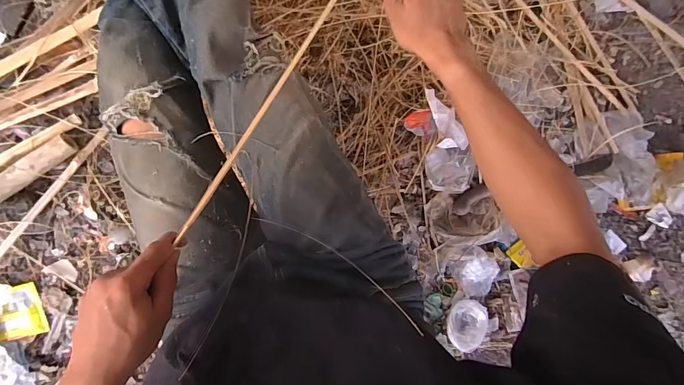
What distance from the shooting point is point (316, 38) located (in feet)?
2.566

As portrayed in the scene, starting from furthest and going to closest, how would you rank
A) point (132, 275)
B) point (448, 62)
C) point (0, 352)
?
point (0, 352) > point (448, 62) > point (132, 275)

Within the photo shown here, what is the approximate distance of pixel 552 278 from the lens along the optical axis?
13.61 inches

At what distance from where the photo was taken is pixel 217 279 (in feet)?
1.613

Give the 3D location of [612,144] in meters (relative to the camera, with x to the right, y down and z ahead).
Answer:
(0.647, -0.115, 0.887)

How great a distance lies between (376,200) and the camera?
0.832 m

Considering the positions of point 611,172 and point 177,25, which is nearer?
point 177,25

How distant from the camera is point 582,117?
0.884 m

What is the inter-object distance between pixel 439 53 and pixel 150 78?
1.244 ft

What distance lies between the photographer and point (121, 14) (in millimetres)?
536

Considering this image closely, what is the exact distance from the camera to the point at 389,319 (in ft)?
1.328

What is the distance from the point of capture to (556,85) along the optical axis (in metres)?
0.888

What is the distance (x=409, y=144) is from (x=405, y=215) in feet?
0.523

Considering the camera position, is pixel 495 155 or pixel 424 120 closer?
pixel 495 155

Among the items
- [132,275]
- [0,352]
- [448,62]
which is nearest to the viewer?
[132,275]

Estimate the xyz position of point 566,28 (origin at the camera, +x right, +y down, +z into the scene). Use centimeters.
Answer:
(53.2, -38.9, 87.8)

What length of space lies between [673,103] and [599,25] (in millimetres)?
268

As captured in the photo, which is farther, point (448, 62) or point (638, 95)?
point (638, 95)

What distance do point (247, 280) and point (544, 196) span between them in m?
0.355

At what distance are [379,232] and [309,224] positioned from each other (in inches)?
3.74

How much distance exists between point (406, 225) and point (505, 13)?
545mm

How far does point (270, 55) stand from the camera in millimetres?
502

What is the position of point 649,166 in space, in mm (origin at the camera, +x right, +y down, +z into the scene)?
(723, -62, 874)
